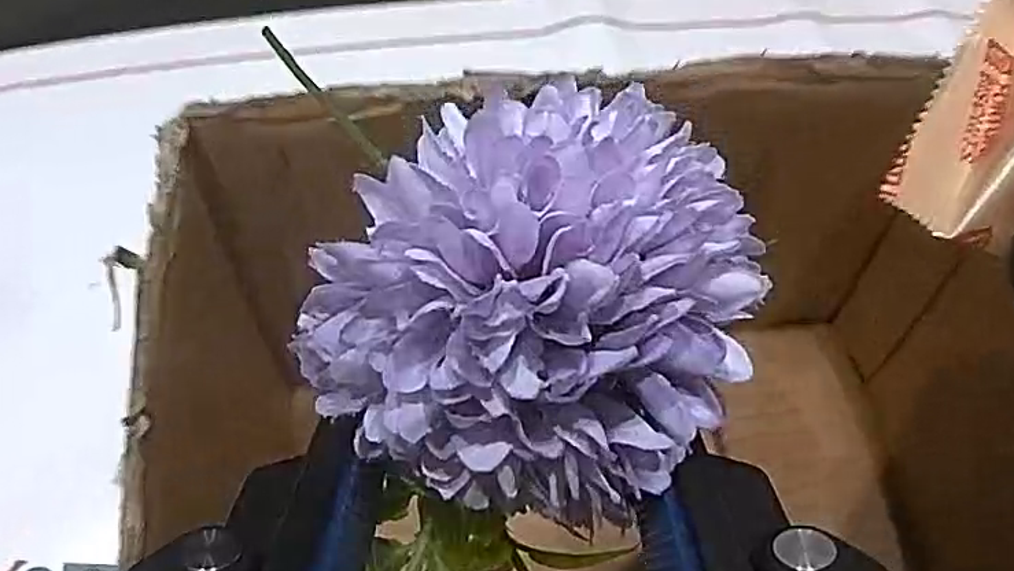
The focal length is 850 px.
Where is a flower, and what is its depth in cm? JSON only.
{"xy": [516, 334], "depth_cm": 8.7}
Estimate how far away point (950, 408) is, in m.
0.247
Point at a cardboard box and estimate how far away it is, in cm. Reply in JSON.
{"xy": [913, 420], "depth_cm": 27.0}
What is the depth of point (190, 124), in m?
0.198
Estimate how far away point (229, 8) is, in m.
0.461
